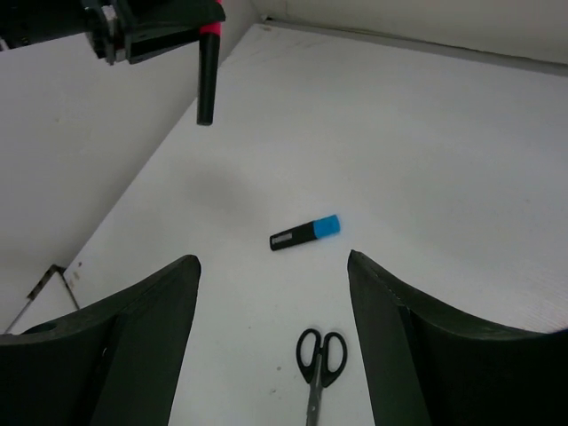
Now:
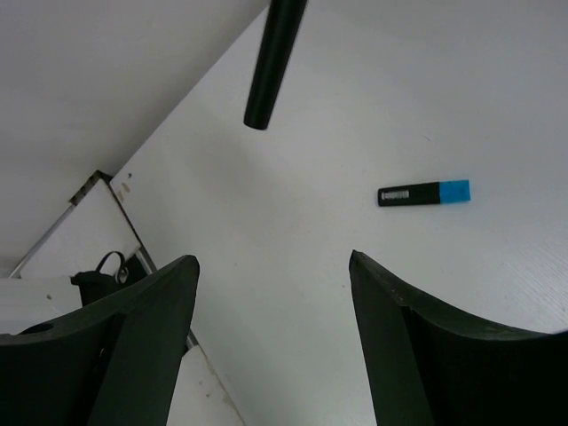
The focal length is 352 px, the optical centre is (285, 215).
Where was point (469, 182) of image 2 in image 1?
[336, 216]
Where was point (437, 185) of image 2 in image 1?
[312, 223]
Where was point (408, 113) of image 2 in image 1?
[290, 171]
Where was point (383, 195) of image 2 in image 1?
[273, 240]
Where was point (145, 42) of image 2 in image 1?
[86, 151]
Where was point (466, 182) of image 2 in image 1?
[334, 216]
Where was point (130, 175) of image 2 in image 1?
[80, 264]
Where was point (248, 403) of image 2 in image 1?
out of view
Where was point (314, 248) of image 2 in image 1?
[224, 298]
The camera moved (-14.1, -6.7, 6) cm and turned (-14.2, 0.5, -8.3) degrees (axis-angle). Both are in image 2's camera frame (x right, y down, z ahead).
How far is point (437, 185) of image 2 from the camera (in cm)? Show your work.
Same point in image 1: (312, 223)
Lens distortion: small
Corrected for the turn = (312, 223) rotated by (14.2, -0.5, 8.3) degrees = (314, 138)
Parallax in x = 314 - 437 = -123 px
Pixels from centre = 314 - 285 = 29 px
Depth = (focal length * move right - pixels from centre * move ahead) / parallax = (352 * (-14.1) - 29 * 6) / (-123) = (-4963.2 - 174) / (-123) = -5137.2 / (-123) = 41.8 cm
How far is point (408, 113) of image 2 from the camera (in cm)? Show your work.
Same point in image 1: (290, 171)
Lens distortion: small
Corrected for the turn = (290, 171) rotated by (14.2, -0.5, 8.3) degrees = (300, 79)
Parallax in x = 300 - 408 = -108 px
Pixels from centre = 300 - 285 = 15 px
Depth = (focal length * move right - pixels from centre * move ahead) / parallax = (352 * (-14.1) - 15 * 6) / (-108) = (-4963.2 - 90) / (-108) = -5053.2 / (-108) = 46.8 cm
